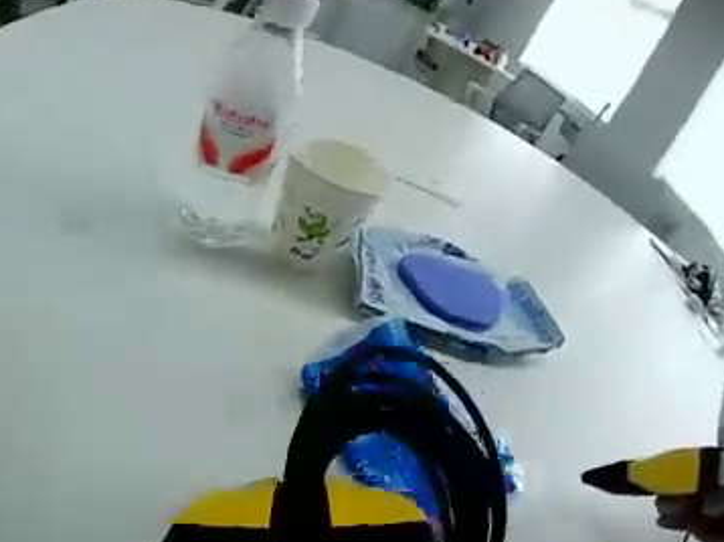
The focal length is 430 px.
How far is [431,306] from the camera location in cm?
34.0

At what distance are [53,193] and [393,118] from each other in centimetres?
54.8

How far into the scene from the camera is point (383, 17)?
1415mm

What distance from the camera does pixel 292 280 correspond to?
0.304 meters

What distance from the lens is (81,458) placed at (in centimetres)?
15.4

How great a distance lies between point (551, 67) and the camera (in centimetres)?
345.6

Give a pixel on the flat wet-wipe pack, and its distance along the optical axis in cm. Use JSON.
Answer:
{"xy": [454, 290], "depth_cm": 36.6}

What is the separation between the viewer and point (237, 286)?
0.276 m

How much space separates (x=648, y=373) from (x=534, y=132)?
253.2 centimetres

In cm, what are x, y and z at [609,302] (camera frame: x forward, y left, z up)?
(58.7, -39.0, -4.3)

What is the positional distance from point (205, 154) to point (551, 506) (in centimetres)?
34.3

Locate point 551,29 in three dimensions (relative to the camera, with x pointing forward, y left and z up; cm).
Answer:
(349.1, -197.3, 240.2)

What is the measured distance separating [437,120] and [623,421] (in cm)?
63.5

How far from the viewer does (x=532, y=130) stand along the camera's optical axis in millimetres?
2643

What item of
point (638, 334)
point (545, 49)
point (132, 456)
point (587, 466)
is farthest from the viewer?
point (545, 49)

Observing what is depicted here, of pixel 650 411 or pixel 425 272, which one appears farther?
pixel 650 411

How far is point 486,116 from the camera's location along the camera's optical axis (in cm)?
292.5

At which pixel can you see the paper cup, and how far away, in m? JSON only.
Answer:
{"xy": [326, 203], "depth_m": 0.270}

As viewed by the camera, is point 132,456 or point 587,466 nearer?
point 132,456

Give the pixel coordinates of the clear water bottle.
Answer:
(239, 120)
